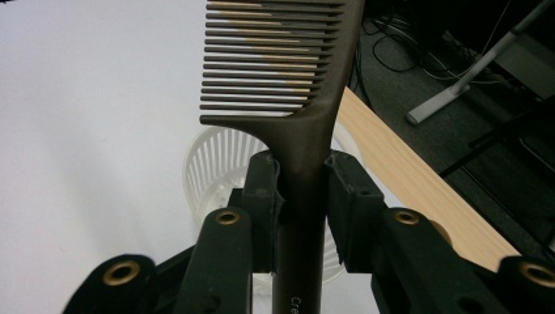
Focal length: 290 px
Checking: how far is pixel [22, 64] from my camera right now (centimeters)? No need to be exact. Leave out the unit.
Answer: 32
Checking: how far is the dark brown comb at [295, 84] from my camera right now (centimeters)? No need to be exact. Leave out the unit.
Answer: 8
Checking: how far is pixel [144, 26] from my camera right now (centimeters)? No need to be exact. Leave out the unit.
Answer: 39
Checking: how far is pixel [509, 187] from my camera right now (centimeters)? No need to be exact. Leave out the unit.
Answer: 121
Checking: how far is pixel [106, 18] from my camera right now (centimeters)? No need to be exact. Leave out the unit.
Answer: 38
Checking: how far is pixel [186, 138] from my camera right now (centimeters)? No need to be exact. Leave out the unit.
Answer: 31
